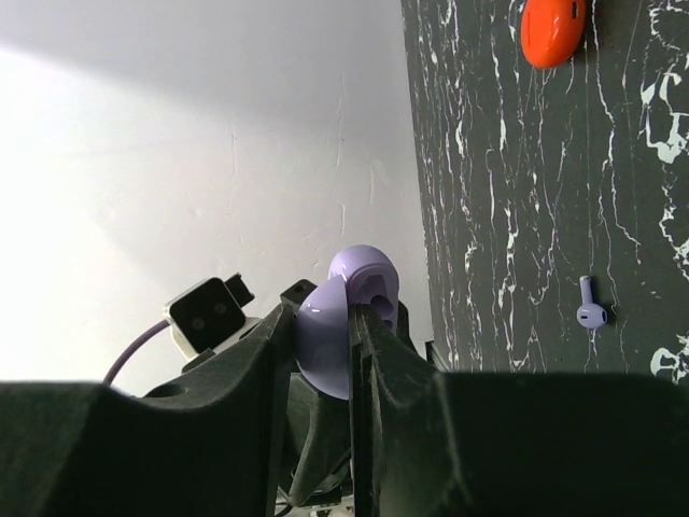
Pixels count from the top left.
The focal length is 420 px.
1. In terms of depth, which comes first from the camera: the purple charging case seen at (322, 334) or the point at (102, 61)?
the purple charging case seen at (322, 334)
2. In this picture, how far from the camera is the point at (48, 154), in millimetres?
approx. 761 mm
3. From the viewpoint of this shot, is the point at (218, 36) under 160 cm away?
yes
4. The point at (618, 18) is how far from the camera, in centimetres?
approx. 21.6 cm
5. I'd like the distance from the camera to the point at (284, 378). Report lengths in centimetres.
approx. 12.3 cm
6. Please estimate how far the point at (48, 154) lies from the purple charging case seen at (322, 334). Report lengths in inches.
approx. 33.5 in
